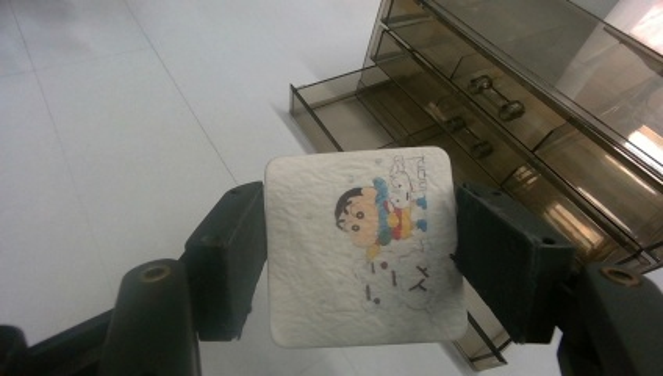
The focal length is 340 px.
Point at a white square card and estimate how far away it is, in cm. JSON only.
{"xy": [363, 248], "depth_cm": 8.6}
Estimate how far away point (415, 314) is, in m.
0.084
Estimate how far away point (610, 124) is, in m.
0.172
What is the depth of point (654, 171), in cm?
15.6
